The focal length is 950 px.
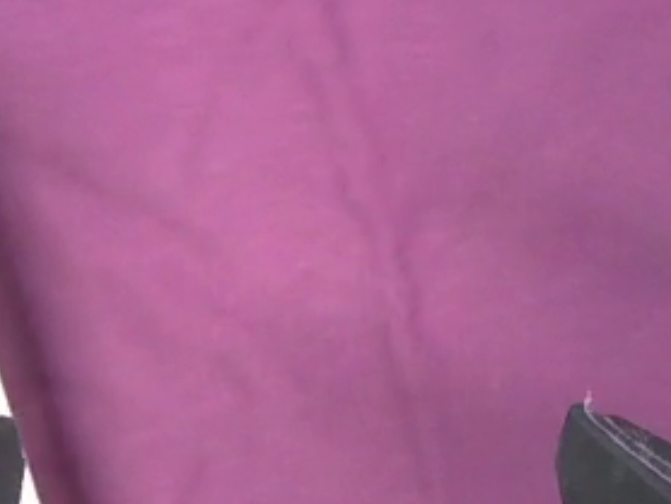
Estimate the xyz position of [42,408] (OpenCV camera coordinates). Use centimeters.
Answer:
(-10.8, 5.8, 34.3)

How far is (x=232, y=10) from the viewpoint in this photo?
0.32 m

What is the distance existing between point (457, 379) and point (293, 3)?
0.14 meters

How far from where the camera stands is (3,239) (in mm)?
335

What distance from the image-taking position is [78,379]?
341 mm

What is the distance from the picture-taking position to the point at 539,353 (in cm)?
32.2

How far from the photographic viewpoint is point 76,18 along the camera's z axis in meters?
0.32

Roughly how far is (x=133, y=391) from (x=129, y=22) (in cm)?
12.9

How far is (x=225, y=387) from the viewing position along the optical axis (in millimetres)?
335

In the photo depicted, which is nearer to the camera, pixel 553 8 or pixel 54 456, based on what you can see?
pixel 553 8

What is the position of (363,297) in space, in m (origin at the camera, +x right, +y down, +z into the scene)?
(0.009, 0.016, 0.326)

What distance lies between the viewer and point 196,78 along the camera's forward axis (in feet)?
1.05

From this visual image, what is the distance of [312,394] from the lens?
1.091ft

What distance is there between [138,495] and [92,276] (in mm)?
83

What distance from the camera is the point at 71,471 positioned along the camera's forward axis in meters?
0.35

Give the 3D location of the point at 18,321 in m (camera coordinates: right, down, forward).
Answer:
(-0.115, 0.025, 0.339)

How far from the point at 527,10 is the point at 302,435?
16.1 cm

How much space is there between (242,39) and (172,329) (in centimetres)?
10.3

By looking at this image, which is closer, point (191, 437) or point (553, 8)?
point (553, 8)

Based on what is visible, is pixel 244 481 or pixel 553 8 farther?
pixel 244 481

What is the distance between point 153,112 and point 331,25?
0.07 m
